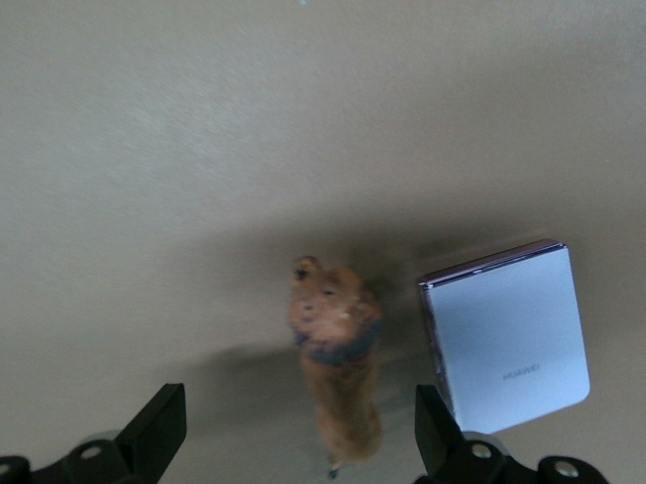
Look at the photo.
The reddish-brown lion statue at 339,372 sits 14.8 centimeters from the camera.
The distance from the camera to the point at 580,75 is 19.4 centimeters.
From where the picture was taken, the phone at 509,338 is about 19.6 centimeters away.
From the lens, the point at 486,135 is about 19.4 centimeters away.
